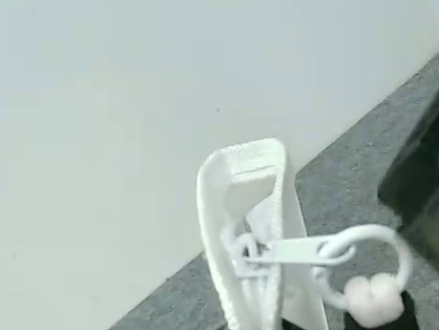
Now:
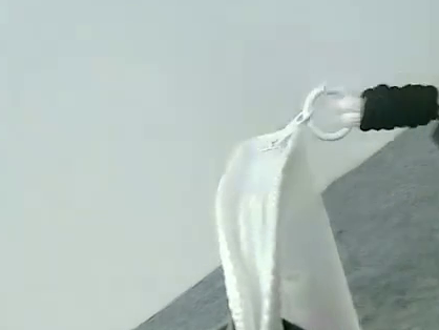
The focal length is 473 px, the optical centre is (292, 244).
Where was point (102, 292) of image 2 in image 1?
[54, 321]
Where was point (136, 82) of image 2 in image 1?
[73, 108]
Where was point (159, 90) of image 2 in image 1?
[97, 114]
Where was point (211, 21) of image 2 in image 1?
[145, 44]
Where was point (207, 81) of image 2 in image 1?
[146, 102]
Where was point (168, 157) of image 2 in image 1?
[112, 179]
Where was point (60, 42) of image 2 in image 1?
out of view
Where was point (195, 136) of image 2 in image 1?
[138, 156]
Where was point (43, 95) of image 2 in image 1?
out of view
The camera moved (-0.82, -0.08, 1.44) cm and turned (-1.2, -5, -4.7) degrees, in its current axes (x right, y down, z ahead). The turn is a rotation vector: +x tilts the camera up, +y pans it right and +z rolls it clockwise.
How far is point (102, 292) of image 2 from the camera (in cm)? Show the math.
In image 1: (54, 321)
Lens distortion: small
Corrected for the turn = (54, 321) rotated by (1.2, 5, 4.7) degrees = (99, 291)
Shift in x = 99 - 102 = -3 px, too small to triangulate
Estimated depth ≈ 52.7 cm
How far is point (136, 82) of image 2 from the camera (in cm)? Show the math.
In image 1: (73, 108)
Lens distortion: small
Corrected for the turn = (73, 108) rotated by (1.2, 5, 4.7) degrees = (132, 87)
Shift in y = 87 - 82 = 5 px, too small to triangulate
Estimated depth ≈ 46.5 cm
